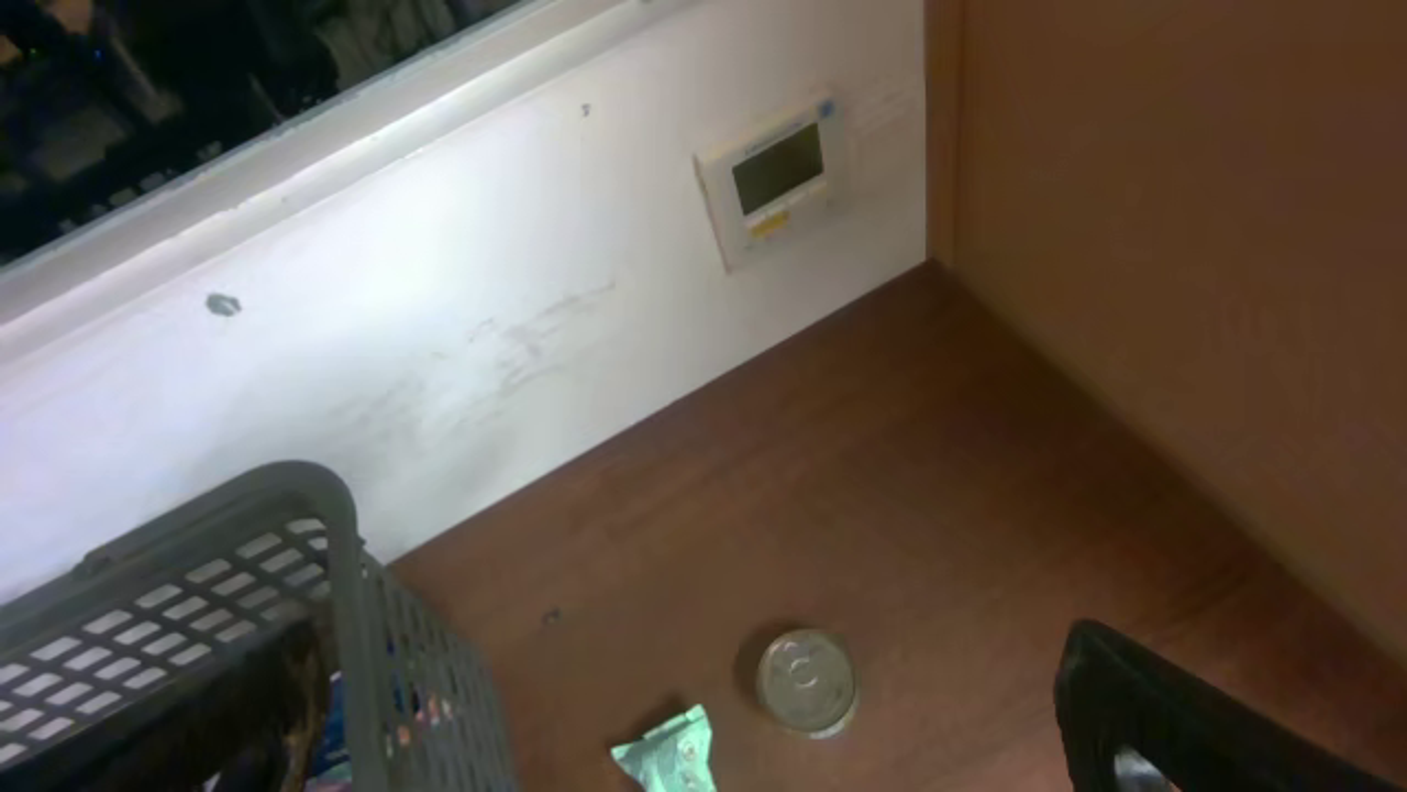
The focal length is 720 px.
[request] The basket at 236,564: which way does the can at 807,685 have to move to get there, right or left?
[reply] left
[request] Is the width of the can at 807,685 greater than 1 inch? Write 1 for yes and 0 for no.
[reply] 1
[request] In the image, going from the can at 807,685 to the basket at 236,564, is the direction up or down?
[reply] up
